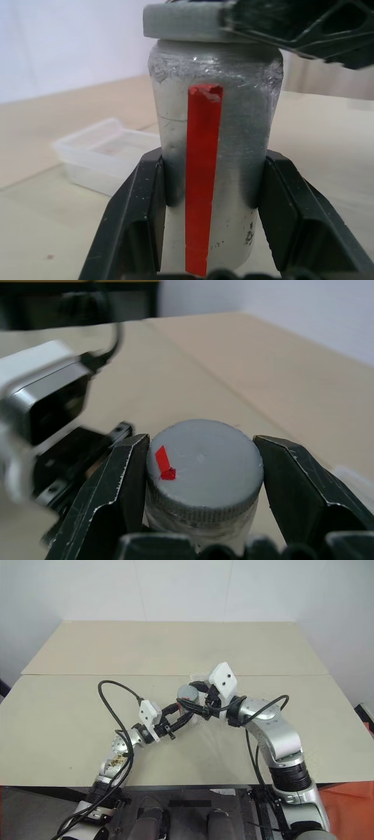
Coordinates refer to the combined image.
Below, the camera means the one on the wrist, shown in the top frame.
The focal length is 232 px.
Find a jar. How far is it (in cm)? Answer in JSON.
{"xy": [213, 157], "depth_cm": 6.7}
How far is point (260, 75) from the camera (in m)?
0.06
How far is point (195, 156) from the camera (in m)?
0.07
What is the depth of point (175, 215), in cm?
9.1
